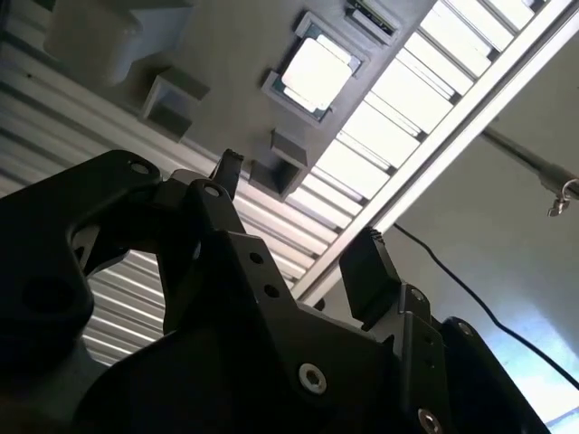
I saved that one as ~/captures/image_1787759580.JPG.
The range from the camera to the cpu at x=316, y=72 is 26.4 centimetres.
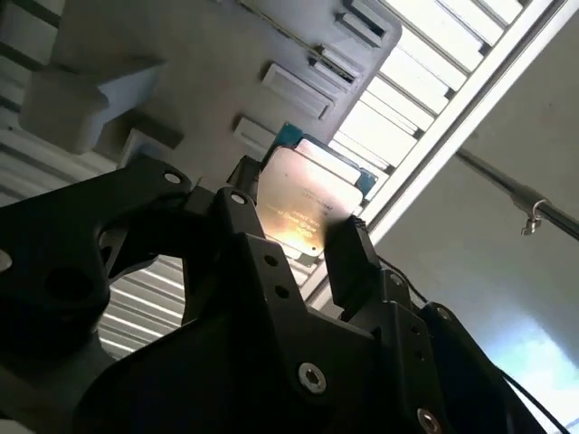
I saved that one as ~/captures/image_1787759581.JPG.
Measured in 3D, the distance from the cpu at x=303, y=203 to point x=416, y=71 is 21.4 centimetres.
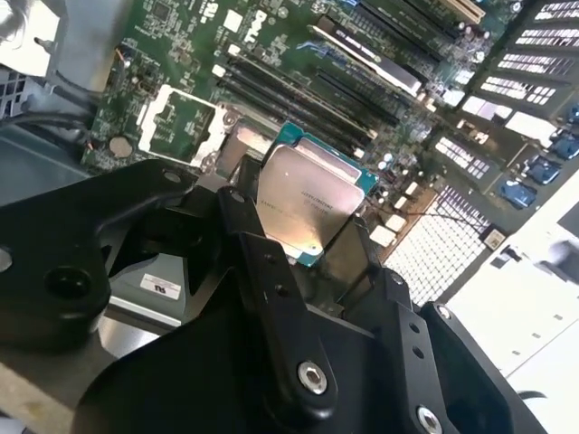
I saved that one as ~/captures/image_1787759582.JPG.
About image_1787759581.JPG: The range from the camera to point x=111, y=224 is 8.0 centimetres.
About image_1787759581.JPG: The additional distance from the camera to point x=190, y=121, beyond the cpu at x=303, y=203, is 15.6 centimetres.
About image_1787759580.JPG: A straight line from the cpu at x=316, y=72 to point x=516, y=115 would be 111.7 centimetres long.
